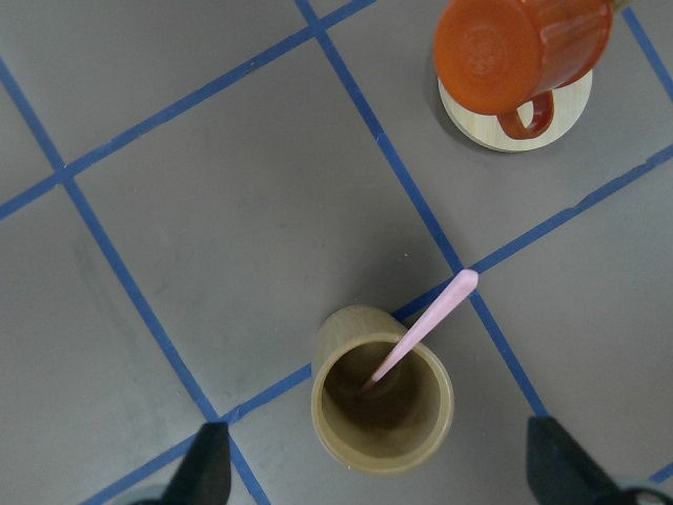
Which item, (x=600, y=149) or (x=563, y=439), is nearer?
(x=563, y=439)

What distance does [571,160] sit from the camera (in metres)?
0.411

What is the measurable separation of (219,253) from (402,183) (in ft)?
0.526

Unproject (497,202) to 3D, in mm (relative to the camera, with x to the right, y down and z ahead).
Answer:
(133, -42, 409)

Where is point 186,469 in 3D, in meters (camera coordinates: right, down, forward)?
(-0.036, 0.052, 0.117)

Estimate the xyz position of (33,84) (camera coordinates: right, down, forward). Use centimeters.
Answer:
(-24.4, -13.4, 38.9)

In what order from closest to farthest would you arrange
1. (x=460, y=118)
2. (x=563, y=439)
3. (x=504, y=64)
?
(x=563, y=439)
(x=504, y=64)
(x=460, y=118)

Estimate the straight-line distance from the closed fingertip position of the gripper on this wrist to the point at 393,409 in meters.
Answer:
0.206

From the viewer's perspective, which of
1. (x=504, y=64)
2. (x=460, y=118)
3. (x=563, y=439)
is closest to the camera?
(x=563, y=439)

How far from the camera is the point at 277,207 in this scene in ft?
1.311

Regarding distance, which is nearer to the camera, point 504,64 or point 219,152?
point 504,64

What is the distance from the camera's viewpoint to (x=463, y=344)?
40.9cm

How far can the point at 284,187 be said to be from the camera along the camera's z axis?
0.400 metres

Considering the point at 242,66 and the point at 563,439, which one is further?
the point at 242,66

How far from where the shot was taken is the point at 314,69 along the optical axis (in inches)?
15.73

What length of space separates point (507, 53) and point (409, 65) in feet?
0.556

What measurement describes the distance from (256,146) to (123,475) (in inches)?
11.36

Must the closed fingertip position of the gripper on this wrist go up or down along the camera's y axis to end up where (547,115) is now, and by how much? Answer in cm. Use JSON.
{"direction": "up", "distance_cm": 14.1}

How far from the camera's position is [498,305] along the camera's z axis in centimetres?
41.0

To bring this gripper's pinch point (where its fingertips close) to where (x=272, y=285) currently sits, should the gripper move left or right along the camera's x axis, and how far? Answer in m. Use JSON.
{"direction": "left", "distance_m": 0.066}

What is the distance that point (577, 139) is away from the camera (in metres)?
0.411

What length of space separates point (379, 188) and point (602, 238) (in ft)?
0.636

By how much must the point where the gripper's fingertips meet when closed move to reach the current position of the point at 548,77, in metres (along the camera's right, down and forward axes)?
(0.096, -0.148, 0.091)

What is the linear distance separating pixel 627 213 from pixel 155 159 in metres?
0.395

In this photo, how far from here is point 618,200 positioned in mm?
413

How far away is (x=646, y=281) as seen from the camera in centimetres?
41.6

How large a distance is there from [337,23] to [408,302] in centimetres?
23.6
